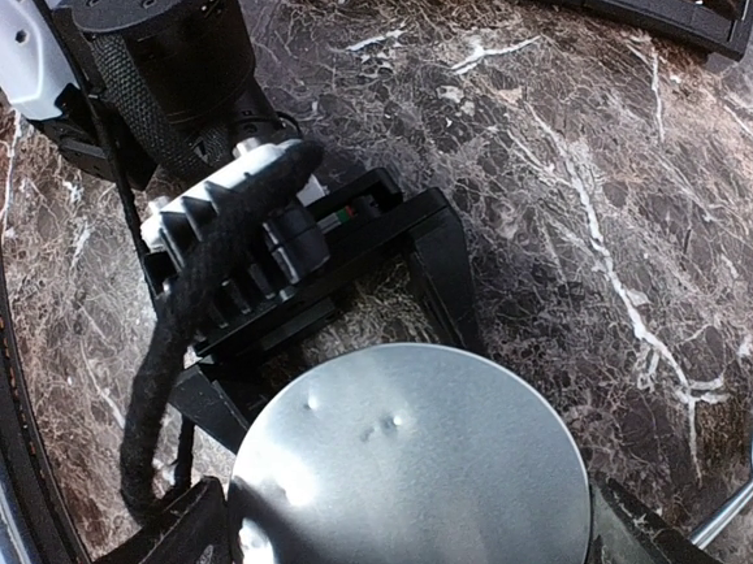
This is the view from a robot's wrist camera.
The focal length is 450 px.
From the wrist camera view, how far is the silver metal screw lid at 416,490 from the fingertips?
Around 6 mm to the silver metal screw lid at 416,490.

